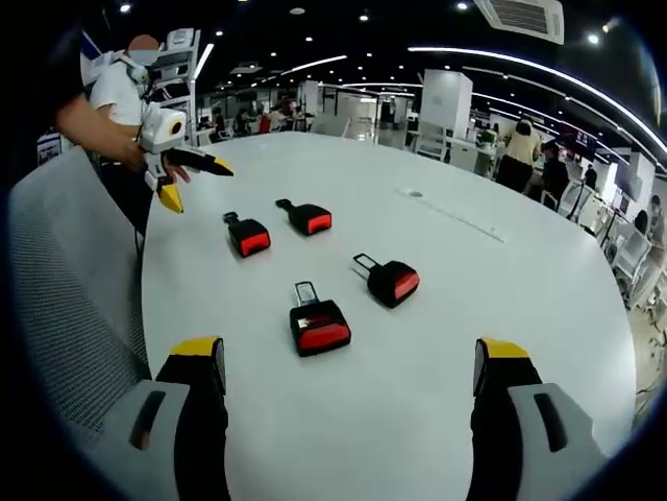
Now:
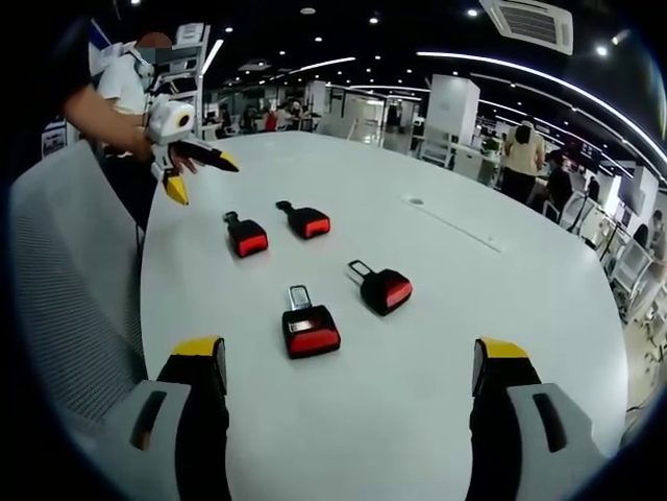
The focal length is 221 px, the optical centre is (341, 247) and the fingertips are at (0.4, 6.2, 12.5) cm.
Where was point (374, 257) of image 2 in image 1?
[378, 250]
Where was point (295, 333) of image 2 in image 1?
[304, 329]
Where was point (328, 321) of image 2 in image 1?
[338, 316]
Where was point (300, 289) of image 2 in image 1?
[306, 285]
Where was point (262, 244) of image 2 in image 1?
[264, 242]
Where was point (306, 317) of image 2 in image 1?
[315, 313]
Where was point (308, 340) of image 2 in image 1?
[317, 336]
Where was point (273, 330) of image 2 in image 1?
[281, 327]
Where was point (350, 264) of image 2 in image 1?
[355, 258]
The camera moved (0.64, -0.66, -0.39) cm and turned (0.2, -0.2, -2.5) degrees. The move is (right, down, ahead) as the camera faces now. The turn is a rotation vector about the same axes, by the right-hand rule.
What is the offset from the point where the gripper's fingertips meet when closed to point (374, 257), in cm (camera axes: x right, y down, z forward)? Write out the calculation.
In image 1: (378, 250)
Lens distortion: small
Corrected for the turn = (378, 250) rotated by (-0.2, 0.2, 2.5) degrees = (379, 252)
Disparity in x = 379 - 374 = 5 px, too small to triangulate
Depth ≈ 34.2 cm
Right of the camera = (x - centre x) * depth / focal length = (374 - 341) * 34.2 / 221 = 5.1 cm
Down from the camera = (y - centre y) * depth / focal length = (257 - 247) * 34.2 / 221 = 1.5 cm
From the fingertips = (right, down, depth) - fingertips = (5.1, 1.5, 34.2) - (0.4, 6.2, 12.5) = (4.7, -4.7, 21.7) cm
Would closing now pinch that exact spot? no
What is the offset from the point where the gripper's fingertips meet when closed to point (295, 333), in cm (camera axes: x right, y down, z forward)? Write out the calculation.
In image 1: (304, 329)
Lens distortion: small
Corrected for the turn = (304, 329) rotated by (-0.2, 0.2, 2.5) degrees = (301, 328)
Disparity in x = 301 - 295 = 6 px, too small to triangulate
Depth ≈ 18.8 cm
Right of the camera ≈ -4.2 cm
Down from the camera ≈ 7.8 cm
From the fingertips = (right, down, depth) - fingertips = (-4.2, 7.8, 18.8) - (0.4, 6.2, 12.5) = (-4.6, 1.6, 6.3) cm
Would closing now pinch that exact spot? no
